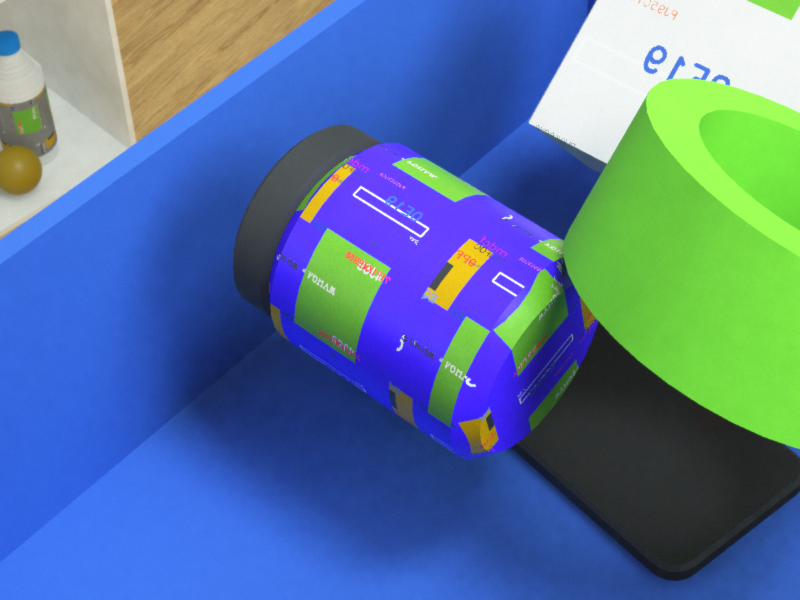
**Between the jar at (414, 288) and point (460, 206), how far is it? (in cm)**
3.1 cm.

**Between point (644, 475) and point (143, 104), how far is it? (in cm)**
160.6 cm.

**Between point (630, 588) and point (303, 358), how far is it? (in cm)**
14.9 cm.

